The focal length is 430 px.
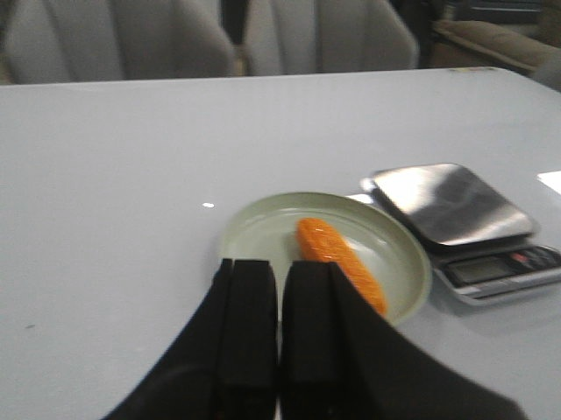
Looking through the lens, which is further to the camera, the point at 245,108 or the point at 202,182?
the point at 245,108

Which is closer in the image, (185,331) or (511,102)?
(185,331)

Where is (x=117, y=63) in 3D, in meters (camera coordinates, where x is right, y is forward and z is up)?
(-0.401, 1.056, 0.311)

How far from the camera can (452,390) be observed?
6.5 centimetres

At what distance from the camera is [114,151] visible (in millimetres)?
607

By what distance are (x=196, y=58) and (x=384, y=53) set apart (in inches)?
20.00

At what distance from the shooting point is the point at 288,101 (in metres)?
0.807

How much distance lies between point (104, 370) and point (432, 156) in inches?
20.62

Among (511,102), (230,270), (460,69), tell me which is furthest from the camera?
(460,69)

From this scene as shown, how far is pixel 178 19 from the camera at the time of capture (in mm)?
1030

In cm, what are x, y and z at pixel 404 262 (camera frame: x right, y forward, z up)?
(12.2, 42.7, -7.2)

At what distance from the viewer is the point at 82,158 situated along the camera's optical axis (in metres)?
0.586

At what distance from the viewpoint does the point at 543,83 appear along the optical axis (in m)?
0.982

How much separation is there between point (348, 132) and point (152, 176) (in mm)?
324

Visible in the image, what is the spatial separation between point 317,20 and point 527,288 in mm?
983

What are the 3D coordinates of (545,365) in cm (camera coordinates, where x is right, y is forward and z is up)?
(21.9, 35.8, -14.5)

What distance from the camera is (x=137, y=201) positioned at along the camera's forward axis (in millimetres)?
511

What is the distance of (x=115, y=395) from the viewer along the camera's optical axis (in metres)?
0.314

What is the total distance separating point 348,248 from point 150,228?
21.8cm

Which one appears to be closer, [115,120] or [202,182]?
[202,182]

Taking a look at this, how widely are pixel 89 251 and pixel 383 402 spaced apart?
429 millimetres

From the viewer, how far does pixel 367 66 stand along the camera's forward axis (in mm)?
1216

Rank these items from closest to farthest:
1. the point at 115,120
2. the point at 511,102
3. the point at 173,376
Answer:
1. the point at 173,376
2. the point at 115,120
3. the point at 511,102
